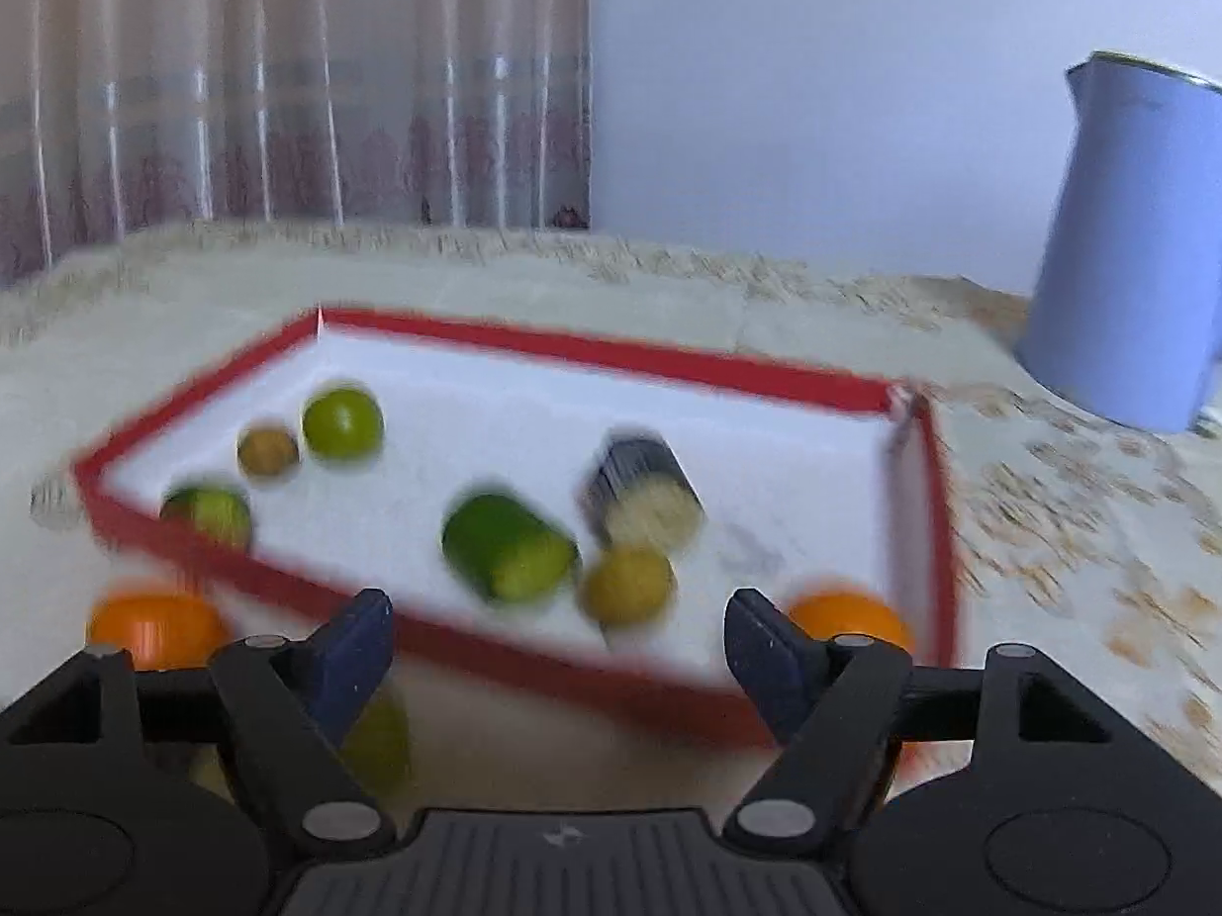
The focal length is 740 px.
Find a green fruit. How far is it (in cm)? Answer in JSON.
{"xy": [344, 425], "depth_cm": 29.9}
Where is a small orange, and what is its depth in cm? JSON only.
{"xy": [827, 613], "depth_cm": 18.3}
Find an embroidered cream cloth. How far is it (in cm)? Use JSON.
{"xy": [1190, 573], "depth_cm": 24.2}
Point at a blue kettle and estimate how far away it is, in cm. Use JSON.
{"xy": [1136, 314], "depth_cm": 35.2}
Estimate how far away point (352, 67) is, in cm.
96.8
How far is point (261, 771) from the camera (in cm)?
6.2
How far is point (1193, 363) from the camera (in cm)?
34.0
